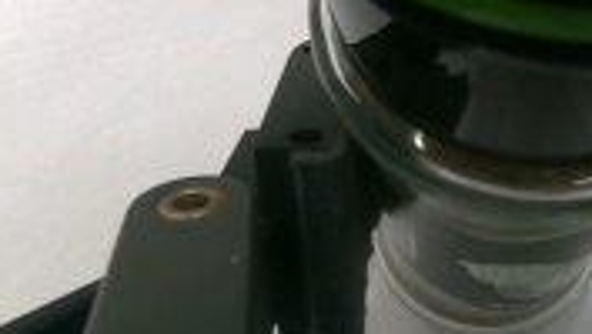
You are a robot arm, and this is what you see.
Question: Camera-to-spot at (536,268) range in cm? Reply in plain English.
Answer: It's roughly 7.9 centimeters from the lens.

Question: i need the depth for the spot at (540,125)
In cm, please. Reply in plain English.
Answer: That's 5.1 centimeters.

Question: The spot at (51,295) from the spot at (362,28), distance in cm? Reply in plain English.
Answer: My estimate is 11.0 centimeters.

